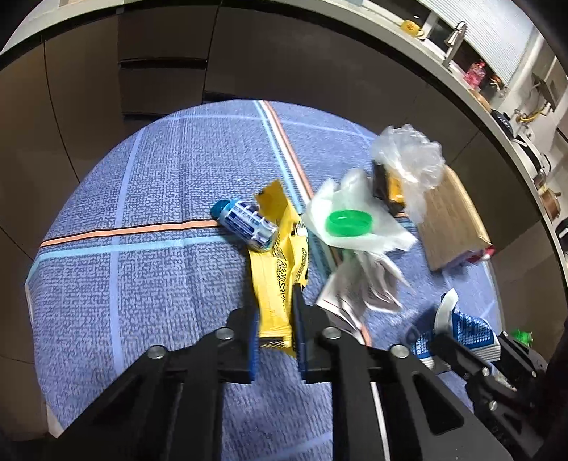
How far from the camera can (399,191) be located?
0.174 m

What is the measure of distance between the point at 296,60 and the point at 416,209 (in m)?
0.587

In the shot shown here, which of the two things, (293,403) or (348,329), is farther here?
(348,329)

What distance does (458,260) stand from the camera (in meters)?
0.184

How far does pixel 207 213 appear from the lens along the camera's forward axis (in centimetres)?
16.2

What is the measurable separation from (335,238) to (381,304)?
6.0 centimetres

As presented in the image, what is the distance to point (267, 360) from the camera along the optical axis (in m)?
0.118

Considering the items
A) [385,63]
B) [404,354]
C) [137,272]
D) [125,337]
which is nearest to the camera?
[404,354]

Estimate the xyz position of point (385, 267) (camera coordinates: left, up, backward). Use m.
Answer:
(-0.061, -0.022, -0.123)

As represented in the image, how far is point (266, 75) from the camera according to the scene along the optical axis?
55.5cm

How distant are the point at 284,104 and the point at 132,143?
0.228 metres

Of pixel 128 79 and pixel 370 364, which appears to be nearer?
pixel 370 364

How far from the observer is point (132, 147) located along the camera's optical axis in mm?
175

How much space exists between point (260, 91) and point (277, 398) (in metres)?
0.741

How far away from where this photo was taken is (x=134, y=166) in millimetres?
164

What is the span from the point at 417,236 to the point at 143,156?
0.306 m

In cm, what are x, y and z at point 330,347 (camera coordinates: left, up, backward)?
(-1.7, -4.3, -7.2)

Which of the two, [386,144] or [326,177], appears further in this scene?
[326,177]

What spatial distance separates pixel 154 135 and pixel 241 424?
0.858 ft

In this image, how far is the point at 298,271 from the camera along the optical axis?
12.7 cm

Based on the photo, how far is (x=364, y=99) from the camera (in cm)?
59.5

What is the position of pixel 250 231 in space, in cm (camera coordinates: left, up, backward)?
(2.1, 0.0, -14.1)

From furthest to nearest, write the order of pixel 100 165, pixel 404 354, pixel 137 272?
pixel 100 165 → pixel 137 272 → pixel 404 354
